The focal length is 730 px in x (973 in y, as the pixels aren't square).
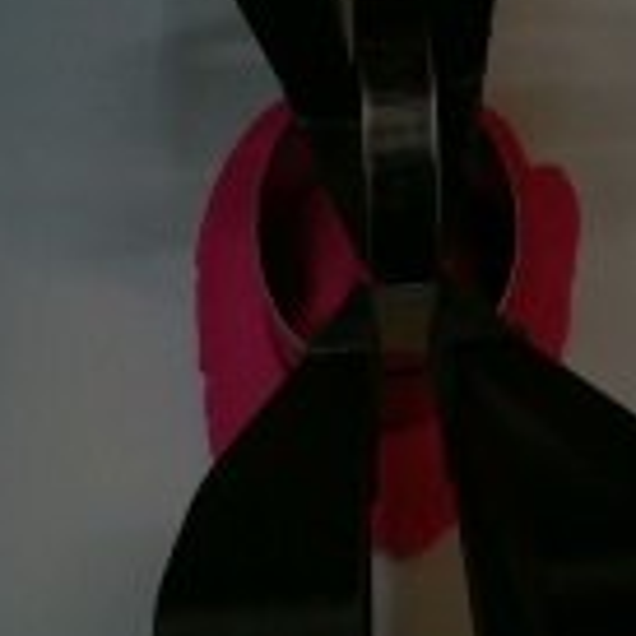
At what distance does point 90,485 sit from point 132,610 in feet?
0.07

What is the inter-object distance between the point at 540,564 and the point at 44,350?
0.408ft

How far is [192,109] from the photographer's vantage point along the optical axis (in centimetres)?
17.6

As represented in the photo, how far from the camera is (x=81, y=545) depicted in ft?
0.51

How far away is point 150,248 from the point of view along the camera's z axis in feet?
0.56

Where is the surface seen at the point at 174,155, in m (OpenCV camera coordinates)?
(-0.034, -0.029, 0.174)

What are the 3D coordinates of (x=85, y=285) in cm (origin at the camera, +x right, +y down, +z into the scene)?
(-5.2, -0.6, 16.8)

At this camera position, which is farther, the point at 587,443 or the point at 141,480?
the point at 141,480

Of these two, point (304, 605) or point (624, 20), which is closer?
point (304, 605)

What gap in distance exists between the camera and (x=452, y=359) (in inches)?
4.60

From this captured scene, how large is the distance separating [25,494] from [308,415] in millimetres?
78

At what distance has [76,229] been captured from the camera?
17.1 cm

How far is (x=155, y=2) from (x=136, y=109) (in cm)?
2.3

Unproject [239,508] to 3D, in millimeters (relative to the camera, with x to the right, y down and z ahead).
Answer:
(-9, 17, 89)

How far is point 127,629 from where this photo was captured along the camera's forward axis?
0.497ft

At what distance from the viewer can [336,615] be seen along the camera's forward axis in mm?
73

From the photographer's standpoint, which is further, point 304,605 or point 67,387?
point 67,387

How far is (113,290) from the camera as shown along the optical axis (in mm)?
168

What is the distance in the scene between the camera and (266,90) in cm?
17.6

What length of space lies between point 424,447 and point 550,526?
2.56 inches

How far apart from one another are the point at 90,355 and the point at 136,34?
0.200 feet
